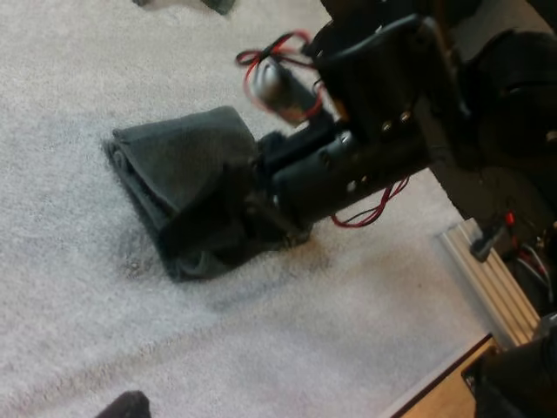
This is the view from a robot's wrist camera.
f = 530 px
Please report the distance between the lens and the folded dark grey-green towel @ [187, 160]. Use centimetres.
43.0cm
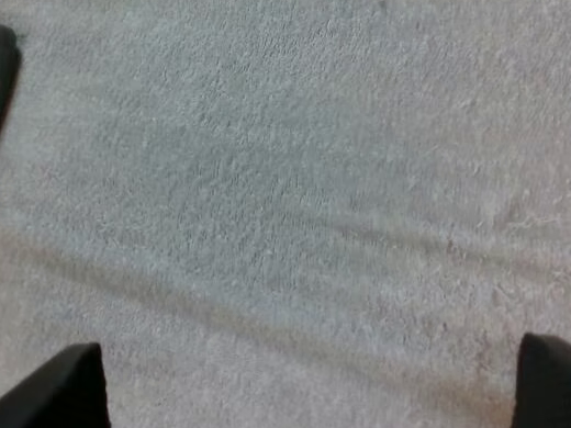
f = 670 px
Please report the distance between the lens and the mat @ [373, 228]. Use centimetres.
37.3cm
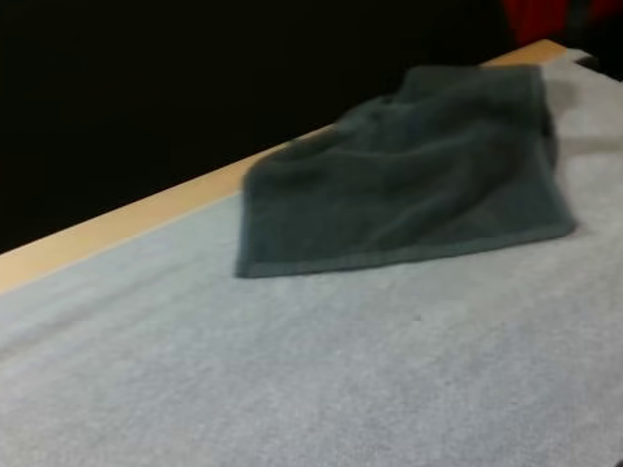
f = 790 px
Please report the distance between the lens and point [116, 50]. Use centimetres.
68.3cm
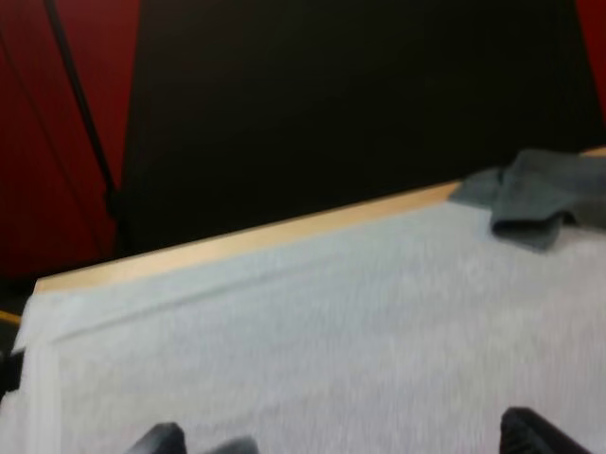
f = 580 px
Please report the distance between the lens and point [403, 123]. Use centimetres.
92.5cm
